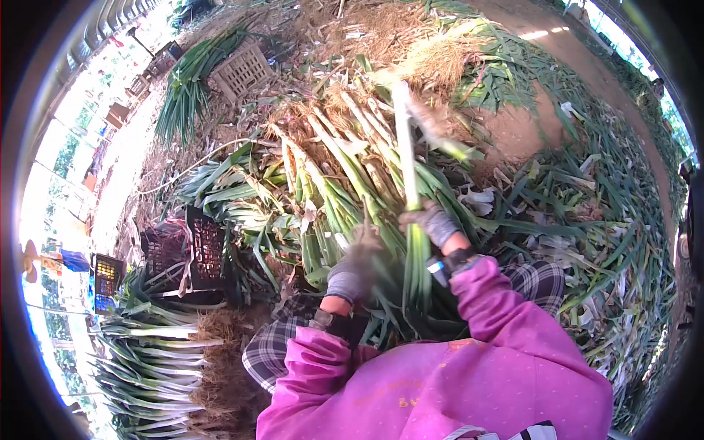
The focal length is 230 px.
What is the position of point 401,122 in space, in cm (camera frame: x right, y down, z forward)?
(9.3, -25.4, 49.9)

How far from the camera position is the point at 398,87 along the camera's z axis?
1.676 ft

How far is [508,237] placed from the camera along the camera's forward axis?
2.580 feet

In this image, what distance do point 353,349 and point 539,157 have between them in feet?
3.819

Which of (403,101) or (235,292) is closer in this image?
(403,101)

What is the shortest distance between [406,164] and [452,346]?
1.235 ft

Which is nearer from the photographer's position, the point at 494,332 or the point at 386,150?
the point at 494,332

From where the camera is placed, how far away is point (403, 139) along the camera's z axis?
49.2 cm

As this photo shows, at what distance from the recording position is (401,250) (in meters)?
0.579

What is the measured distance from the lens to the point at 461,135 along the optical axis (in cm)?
89.9

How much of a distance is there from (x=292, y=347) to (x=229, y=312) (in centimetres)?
62.3

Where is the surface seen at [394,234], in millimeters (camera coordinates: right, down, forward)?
(87, 18, 604)

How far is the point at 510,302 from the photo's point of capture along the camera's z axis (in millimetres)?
303

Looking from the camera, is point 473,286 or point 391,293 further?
point 391,293

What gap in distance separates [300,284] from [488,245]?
0.729m

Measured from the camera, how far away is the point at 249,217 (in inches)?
31.00

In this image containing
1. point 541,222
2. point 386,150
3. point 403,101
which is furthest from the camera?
point 541,222

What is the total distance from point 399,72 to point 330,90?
36.0cm

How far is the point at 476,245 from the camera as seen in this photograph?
0.668m

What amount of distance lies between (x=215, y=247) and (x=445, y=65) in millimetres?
1206

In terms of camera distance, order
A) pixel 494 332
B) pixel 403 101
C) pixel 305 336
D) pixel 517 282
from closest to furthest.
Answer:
pixel 494 332, pixel 305 336, pixel 517 282, pixel 403 101

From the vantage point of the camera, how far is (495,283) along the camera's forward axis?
33.8 centimetres

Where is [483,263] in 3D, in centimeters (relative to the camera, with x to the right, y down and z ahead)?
(21.7, 6.5, 36.2)
